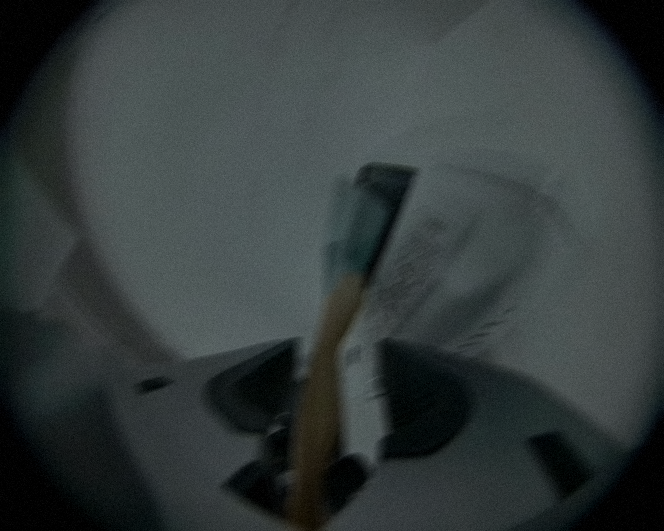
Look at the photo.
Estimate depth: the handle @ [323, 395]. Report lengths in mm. 79 mm
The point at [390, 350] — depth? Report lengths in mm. 76 mm
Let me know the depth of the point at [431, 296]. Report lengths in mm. 76 mm
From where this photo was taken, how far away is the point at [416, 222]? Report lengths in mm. 95 mm
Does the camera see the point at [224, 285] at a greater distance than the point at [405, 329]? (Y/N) Y
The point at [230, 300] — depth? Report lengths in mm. 570 mm
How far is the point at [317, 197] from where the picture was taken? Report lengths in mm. 352 mm
